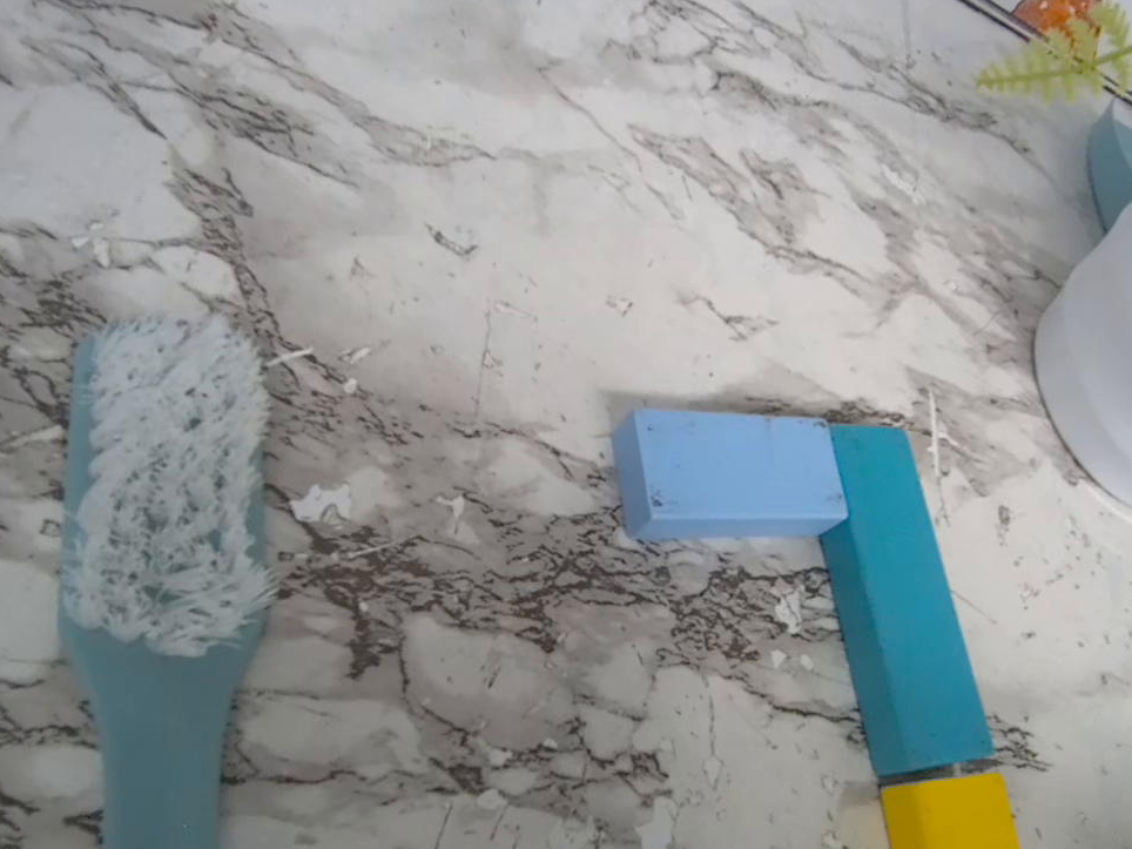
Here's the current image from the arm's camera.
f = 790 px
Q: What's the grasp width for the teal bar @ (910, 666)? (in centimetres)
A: Best guess: 3 cm.
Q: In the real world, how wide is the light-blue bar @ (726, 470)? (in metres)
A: Just about 0.03 m.
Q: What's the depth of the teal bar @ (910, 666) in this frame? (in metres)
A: That's 0.21 m.
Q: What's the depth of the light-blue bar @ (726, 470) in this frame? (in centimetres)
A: Roughly 20 cm from the viewpoint.
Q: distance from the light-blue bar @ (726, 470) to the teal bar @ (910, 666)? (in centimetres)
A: About 7 cm.
